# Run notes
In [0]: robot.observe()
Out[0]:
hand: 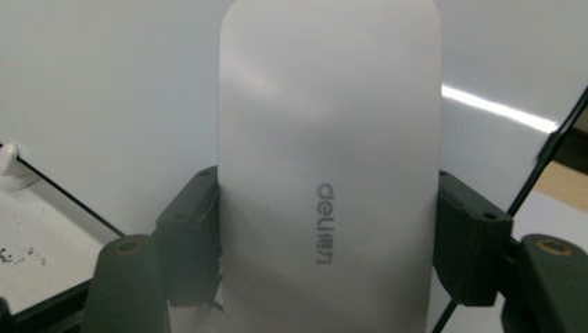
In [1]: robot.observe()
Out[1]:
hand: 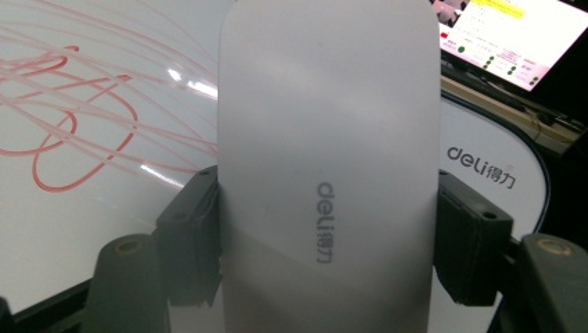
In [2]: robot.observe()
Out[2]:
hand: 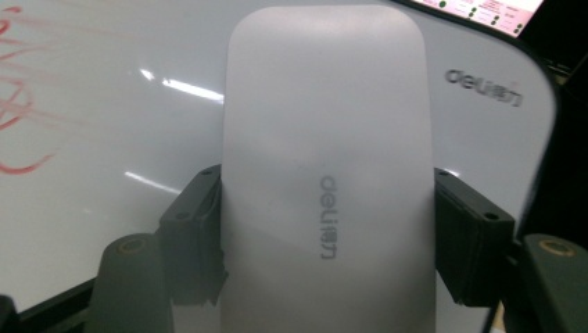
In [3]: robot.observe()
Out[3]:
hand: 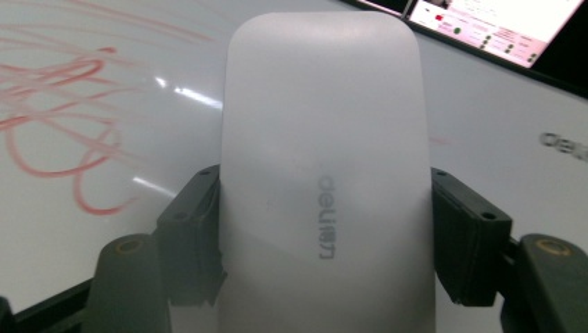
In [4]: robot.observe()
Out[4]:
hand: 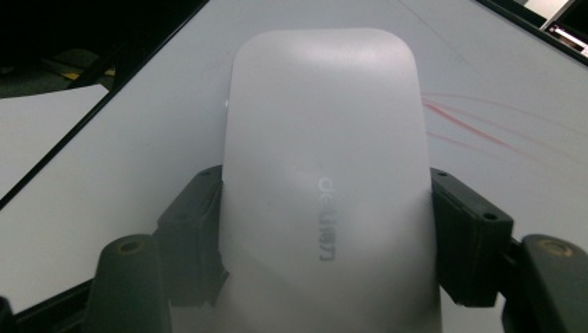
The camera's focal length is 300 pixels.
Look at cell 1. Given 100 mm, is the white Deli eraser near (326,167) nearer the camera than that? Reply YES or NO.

YES.

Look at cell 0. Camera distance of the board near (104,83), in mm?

Roughly 183 mm.

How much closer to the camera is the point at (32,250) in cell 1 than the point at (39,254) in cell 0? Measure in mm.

59 mm.

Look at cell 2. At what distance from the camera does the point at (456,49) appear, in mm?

Roughly 117 mm.

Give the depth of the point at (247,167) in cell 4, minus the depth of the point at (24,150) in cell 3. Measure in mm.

-36 mm.

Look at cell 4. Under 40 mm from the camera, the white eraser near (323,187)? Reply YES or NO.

NO.

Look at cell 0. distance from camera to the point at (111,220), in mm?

Roughly 182 mm.

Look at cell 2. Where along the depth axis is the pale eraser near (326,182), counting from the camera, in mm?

Roughly 84 mm.

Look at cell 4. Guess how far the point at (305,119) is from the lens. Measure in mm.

Roughly 89 mm.

